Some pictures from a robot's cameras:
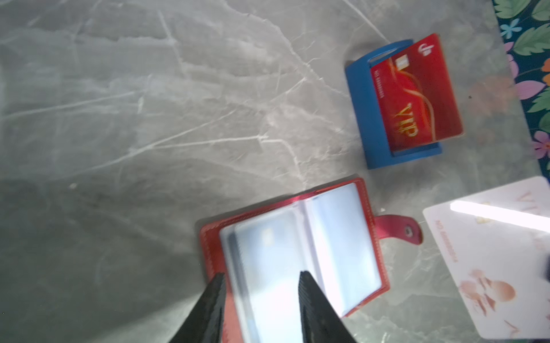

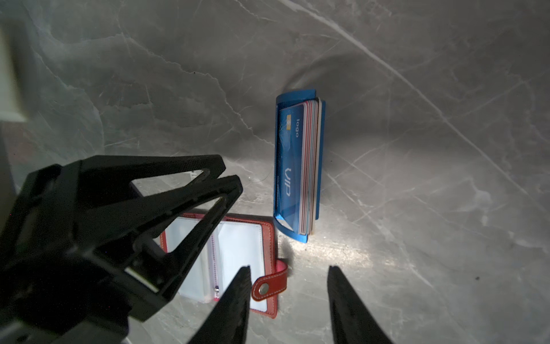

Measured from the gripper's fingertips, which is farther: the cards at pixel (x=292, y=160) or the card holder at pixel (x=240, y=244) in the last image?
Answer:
The card holder
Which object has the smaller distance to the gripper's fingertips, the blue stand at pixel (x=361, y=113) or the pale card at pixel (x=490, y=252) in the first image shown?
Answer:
The pale card
